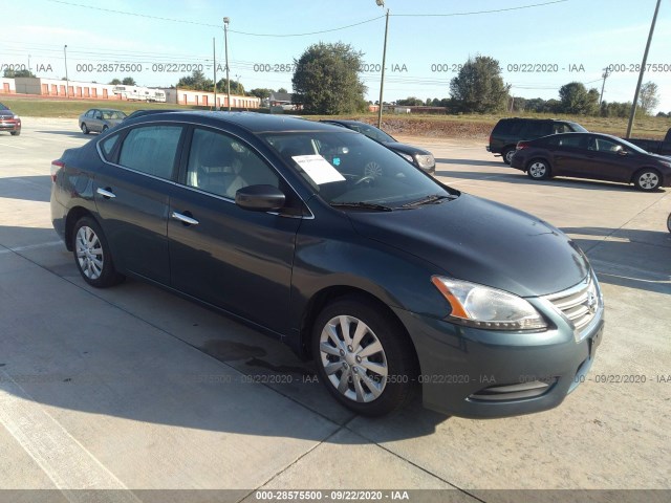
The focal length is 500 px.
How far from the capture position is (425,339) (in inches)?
99.6

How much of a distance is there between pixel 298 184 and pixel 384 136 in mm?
11218

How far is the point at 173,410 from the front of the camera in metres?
2.93

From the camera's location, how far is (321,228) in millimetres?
2949

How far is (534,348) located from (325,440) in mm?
1194

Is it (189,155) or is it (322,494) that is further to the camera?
(189,155)

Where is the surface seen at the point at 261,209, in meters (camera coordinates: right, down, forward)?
(-0.45, -0.26, 3.08)

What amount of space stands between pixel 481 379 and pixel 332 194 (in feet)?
4.74

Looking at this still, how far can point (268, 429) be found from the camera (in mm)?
2799

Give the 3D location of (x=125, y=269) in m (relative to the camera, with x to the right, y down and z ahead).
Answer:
(-1.80, 0.16, 4.29)

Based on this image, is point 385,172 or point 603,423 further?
point 385,172

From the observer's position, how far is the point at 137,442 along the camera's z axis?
8.68 feet

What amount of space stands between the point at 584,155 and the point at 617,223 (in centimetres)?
624

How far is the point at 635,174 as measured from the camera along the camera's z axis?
13602 mm

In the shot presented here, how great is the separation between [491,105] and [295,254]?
63457mm

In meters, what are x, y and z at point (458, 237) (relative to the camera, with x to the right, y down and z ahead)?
(0.71, -0.08, 2.89)

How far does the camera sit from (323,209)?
119 inches

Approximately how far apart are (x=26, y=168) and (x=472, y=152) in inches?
843

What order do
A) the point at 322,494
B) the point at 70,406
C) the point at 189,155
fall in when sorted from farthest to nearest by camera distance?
the point at 189,155 → the point at 70,406 → the point at 322,494

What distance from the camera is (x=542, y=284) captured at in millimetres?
2662

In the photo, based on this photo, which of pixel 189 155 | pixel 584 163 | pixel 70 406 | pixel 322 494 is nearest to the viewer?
pixel 322 494

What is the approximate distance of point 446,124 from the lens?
45219mm
